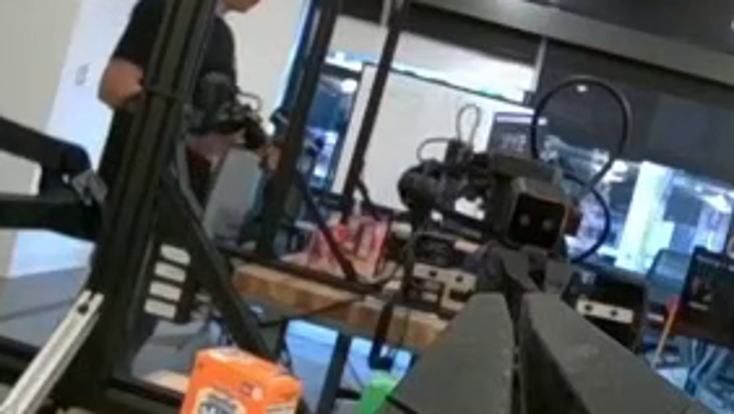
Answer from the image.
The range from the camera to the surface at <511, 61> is 4690 mm.
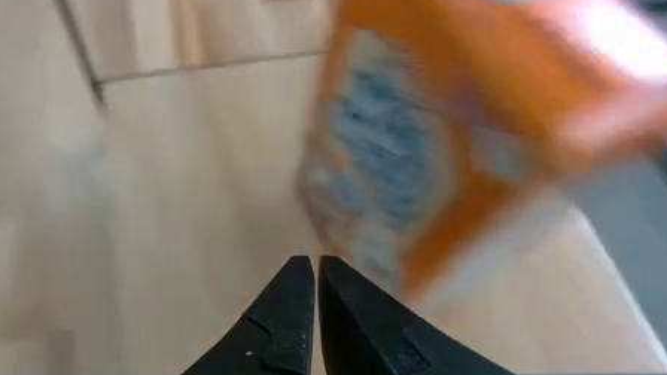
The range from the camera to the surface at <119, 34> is 299 mm.
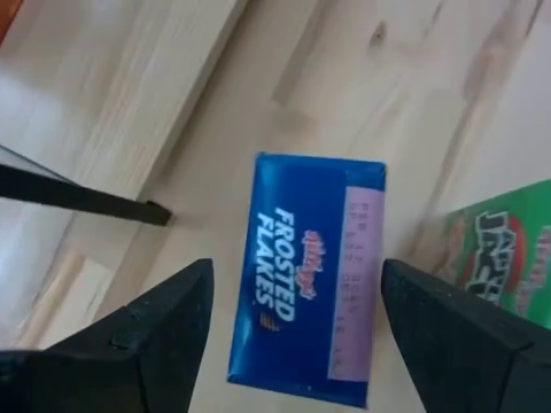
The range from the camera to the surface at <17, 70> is 223 mm.
